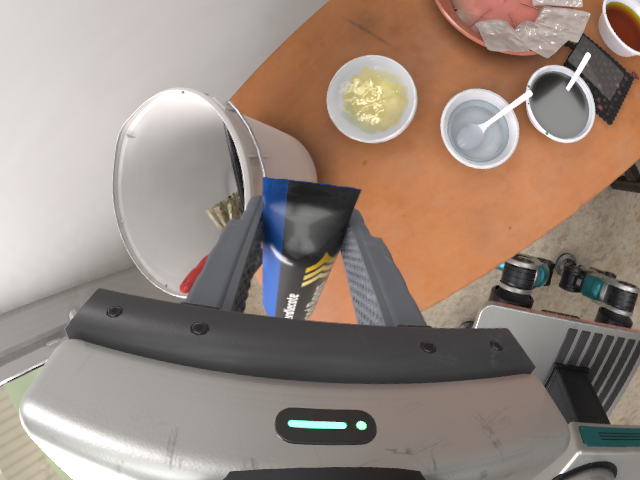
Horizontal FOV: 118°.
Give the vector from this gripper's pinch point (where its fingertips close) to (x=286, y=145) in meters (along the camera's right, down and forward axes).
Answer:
(-0.040, -0.129, 0.247)

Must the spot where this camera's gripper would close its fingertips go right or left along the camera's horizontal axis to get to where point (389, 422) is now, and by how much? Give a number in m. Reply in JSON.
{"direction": "right", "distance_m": 0.025}

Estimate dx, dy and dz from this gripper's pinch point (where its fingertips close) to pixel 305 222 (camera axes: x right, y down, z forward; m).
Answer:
(0.003, 0.005, -0.037)

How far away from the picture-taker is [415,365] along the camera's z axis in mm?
69

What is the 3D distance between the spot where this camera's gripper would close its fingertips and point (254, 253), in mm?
67

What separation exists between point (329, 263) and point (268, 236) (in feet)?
0.130

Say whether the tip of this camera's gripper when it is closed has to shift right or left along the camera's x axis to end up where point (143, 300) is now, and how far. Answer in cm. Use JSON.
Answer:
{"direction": "left", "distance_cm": 3.6}

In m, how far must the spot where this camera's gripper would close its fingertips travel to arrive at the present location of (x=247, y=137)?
0.182

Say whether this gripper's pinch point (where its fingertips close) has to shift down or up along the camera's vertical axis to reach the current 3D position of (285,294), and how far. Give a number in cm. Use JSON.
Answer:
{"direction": "down", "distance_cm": 5.2}

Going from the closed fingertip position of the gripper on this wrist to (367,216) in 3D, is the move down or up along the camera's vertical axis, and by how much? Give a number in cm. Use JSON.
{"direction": "up", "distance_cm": 2.6}

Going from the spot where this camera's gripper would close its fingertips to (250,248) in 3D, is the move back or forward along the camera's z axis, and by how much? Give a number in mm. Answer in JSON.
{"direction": "back", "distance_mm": 74}

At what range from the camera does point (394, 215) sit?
51.7 centimetres

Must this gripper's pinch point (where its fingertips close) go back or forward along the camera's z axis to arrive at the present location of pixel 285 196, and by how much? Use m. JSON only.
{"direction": "back", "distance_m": 0.040}

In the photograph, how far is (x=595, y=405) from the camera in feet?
1.364

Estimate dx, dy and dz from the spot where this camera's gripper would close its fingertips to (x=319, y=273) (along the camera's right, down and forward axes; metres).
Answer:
(0.011, 0.035, -0.020)

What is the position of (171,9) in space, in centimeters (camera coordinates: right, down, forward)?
(-28.8, -44.7, 43.6)

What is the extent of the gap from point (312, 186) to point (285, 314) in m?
0.128

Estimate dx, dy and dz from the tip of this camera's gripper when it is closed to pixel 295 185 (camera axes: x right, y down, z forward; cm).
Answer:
(-0.2, -1.4, -4.8)

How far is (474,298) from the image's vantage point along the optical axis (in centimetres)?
118.1

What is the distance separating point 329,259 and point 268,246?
0.036 metres
